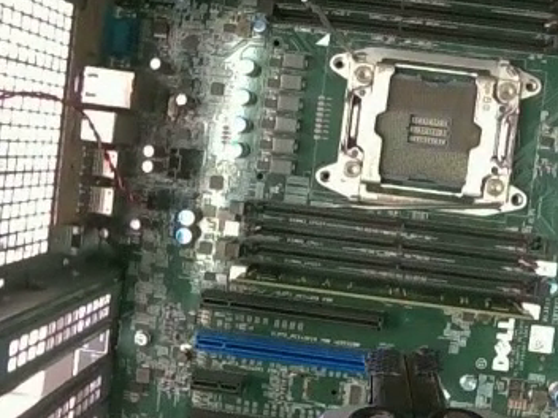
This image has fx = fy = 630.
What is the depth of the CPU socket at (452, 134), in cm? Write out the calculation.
Physical size ≈ 8.5 cm
Endpoints: (342, 122), (514, 142)
Size in the image = √((514 - 342)² + (142 - 122)²) = 173 px
Depth = focal length × physical size / size in the image = 630 × 8.5 / 173 = 31.0 cm
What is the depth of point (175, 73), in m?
0.316
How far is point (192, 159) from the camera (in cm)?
31.6
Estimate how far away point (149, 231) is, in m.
0.318
